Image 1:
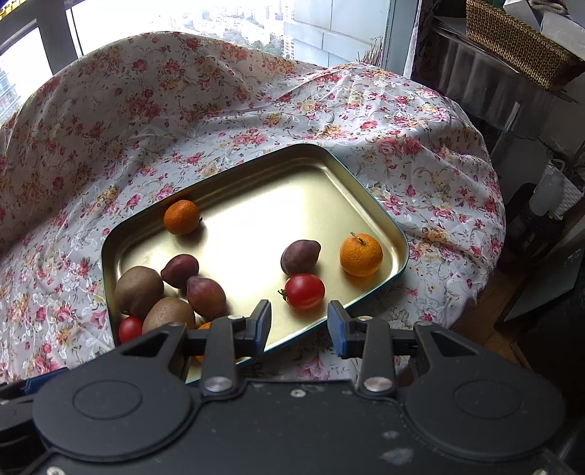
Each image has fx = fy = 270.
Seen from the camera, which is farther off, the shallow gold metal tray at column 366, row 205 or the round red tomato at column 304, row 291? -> The shallow gold metal tray
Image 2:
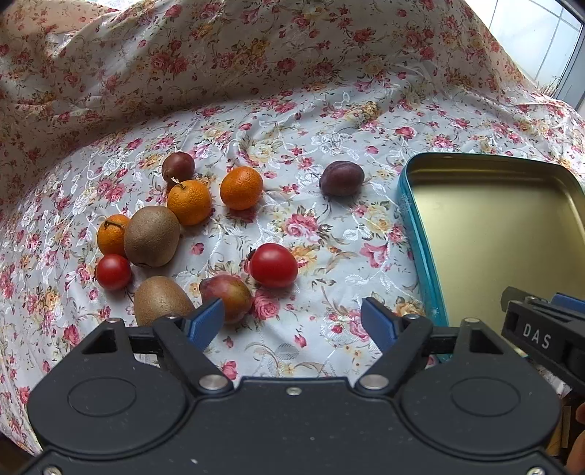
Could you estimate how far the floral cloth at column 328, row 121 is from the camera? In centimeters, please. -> 30.9 cm
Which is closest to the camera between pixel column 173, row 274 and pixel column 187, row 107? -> Pixel column 173, row 274
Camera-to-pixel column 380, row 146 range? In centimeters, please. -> 28.5 cm
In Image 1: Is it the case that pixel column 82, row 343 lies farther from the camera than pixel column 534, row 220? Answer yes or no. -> No
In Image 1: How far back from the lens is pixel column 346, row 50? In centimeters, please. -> 246.0 cm
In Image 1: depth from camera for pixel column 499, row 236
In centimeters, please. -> 31.3 cm
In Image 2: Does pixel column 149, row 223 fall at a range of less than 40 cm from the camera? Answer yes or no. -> Yes
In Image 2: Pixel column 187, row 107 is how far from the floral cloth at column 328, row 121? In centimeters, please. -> 21.0 cm
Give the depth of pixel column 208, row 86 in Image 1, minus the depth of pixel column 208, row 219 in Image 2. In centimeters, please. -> 16.9 cm
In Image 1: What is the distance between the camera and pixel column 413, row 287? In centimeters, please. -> 26.2 cm
